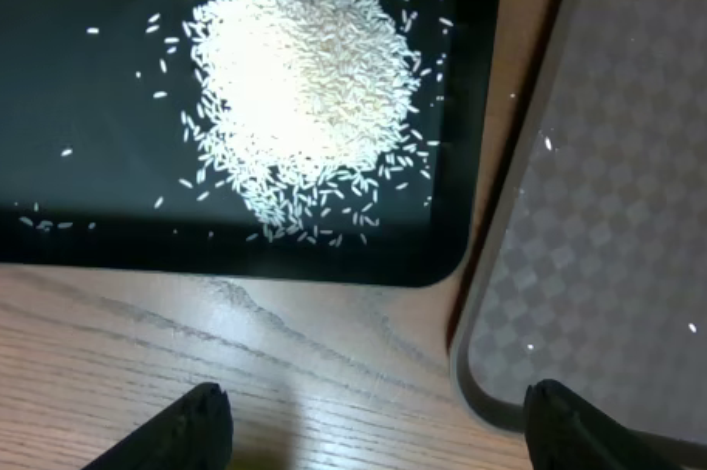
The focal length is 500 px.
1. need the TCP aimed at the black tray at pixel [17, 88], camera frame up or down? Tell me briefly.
It's up.
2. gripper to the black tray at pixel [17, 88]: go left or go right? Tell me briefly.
Going by the photo, left.
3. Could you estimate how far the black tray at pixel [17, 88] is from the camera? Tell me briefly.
0.238 m or so.
